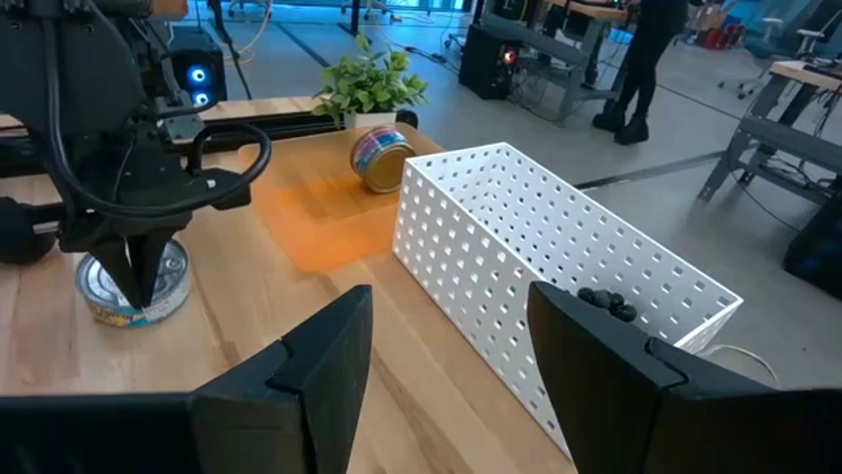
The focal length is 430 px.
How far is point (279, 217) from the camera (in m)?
0.47
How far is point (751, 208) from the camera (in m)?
2.62
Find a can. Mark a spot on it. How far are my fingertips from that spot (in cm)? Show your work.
Where the fingertips would meet: at (460, 305), depth ≈ 10.9 cm
Can: at (382, 152), depth ≈ 55.5 cm
Forward = object depth - fingertip depth = 55.5 - 10.9 = 44.6 cm
Right of the fingertips ≈ -5.8 cm
Down from the fingertips ≈ -12.3 cm
Distance = √(forward² + right² + down²) = √(44.6² + (-5.8)² + (-12.3)²) = 46.6 cm
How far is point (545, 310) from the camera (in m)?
0.10
